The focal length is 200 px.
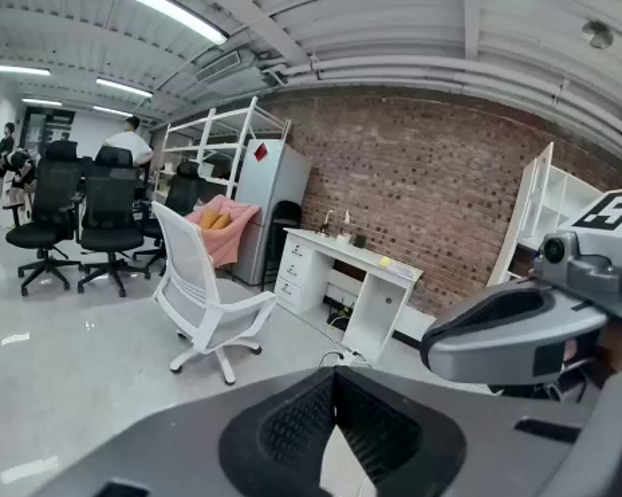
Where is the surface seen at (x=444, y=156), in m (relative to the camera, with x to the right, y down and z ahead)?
(1.204, -0.876, 1.555)

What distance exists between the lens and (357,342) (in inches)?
59.22

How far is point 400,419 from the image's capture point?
58mm

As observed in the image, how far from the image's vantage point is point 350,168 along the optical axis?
2088 millimetres

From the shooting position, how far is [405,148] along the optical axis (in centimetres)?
175.3

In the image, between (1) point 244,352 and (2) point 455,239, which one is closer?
(1) point 244,352

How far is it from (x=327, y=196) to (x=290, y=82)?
1638mm

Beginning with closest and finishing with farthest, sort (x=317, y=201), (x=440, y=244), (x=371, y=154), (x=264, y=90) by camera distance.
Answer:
(x=440, y=244)
(x=371, y=154)
(x=317, y=201)
(x=264, y=90)

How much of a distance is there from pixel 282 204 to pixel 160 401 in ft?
6.028

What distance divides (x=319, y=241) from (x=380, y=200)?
2.572ft

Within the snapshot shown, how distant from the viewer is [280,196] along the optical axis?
2.037m

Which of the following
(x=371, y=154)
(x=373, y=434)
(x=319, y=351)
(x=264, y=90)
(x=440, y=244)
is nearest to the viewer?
(x=373, y=434)

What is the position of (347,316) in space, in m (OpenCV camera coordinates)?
(0.362, 0.681, 1.913)

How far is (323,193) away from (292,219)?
45.8 centimetres

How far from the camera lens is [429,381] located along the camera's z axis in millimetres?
1225

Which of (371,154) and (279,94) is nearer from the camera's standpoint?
(371,154)

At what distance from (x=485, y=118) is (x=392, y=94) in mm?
989

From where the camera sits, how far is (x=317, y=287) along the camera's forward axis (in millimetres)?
1981

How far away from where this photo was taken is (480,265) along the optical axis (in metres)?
1.400

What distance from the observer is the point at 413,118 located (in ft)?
5.550

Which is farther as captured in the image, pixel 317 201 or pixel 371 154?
pixel 317 201

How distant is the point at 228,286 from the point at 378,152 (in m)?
1.849

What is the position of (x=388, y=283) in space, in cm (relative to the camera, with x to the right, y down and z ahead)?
(69.4, 31.3, 172.3)
